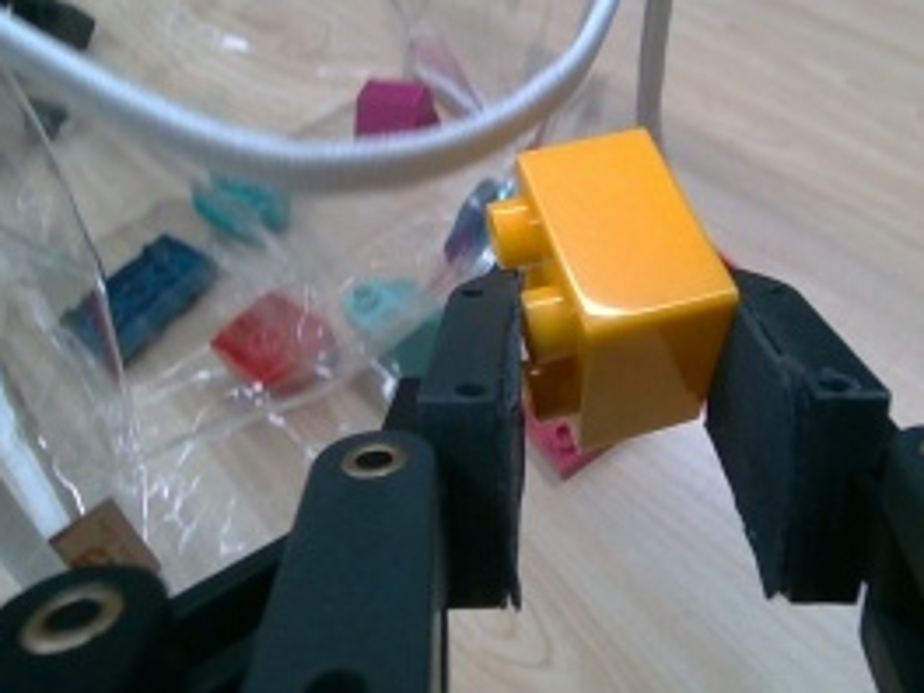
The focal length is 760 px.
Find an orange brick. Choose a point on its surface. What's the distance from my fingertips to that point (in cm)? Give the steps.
Where the fingertips would meet: pixel (611, 321), depth ≈ 11.2 cm
Orange brick: pixel (617, 281), depth ≈ 9.1 cm
Ahead = object depth - fingertip depth = 9.1 - 11.2 = -2.1 cm
Right of the fingertips ≈ -0.1 cm
Down from the fingertips ≈ -0.6 cm
Straight-line distance = sqrt(ahead^2 + right^2 + down^2) = sqrt((-2.1)^2 + (-0.1)^2 + (-0.6)^2) = 2.2 cm
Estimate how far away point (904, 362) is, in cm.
27.8
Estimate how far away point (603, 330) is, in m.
0.088
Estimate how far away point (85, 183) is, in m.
0.379
